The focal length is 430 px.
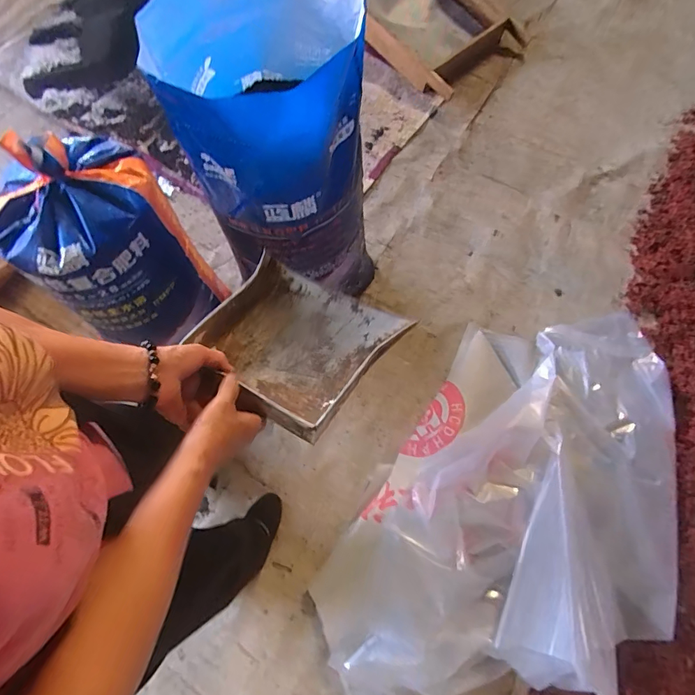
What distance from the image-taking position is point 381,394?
1.261 meters

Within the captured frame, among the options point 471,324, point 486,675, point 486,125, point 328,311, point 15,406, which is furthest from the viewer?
point 486,125

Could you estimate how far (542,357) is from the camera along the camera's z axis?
4.079 feet

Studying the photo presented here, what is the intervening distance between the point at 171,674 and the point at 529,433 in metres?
1.008

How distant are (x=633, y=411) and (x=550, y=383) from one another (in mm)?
237

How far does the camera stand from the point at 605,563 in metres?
1.052

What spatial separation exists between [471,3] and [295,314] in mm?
1657

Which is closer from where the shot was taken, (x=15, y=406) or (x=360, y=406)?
(x=15, y=406)

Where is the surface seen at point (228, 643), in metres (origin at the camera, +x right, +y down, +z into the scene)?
(-0.289, 0.704, 1.074)

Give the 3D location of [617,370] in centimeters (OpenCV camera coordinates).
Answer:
(76.2, 6.1, 127.3)

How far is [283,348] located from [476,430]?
2.287 ft

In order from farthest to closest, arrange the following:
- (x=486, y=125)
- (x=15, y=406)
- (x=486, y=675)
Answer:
(x=486, y=125)
(x=486, y=675)
(x=15, y=406)

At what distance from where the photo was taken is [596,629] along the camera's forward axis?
998mm

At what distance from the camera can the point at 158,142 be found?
151.8 centimetres

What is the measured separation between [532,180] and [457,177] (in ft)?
0.844

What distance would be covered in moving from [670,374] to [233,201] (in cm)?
126.1

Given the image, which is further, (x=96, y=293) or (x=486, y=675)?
(x=486, y=675)

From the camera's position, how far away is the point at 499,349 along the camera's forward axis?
1.280m

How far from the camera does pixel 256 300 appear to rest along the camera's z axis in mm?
632

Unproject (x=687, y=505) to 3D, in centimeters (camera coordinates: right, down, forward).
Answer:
(82.8, 38.1, 112.7)

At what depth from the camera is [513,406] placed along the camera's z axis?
1.160m

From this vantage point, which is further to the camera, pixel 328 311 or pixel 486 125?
pixel 486 125

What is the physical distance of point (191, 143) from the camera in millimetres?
680
